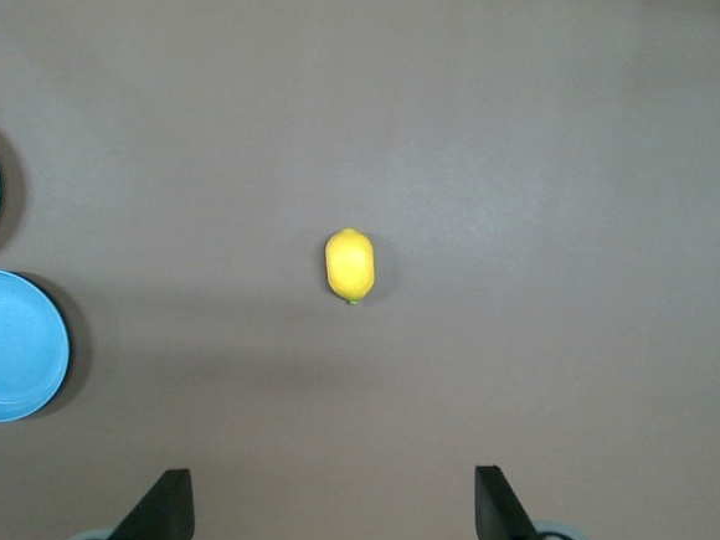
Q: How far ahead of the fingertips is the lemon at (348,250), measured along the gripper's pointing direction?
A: Measured along the approach axis, the fingertips are short of the lemon at (348,250) by 40.3 centimetres.
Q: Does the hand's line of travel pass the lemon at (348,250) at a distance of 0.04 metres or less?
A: No
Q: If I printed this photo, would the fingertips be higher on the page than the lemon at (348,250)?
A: No.
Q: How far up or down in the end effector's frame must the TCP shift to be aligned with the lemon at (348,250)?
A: The gripper's vertical error to the lemon at (348,250), expressed in its own frame, is 7.0 centimetres up.
